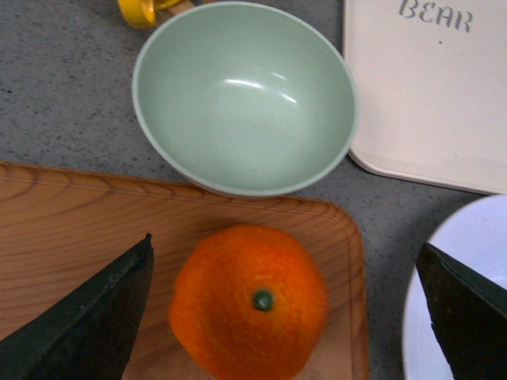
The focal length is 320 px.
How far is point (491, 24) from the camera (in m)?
0.339
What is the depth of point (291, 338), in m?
0.123
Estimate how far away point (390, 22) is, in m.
0.311
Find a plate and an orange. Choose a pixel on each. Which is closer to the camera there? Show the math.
Plate: pixel (472, 235), depth ≈ 21.1 cm
Orange: pixel (249, 308), depth ≈ 12.2 cm
Compare the depths: 12.2 < 21.1
Closer to the camera: orange
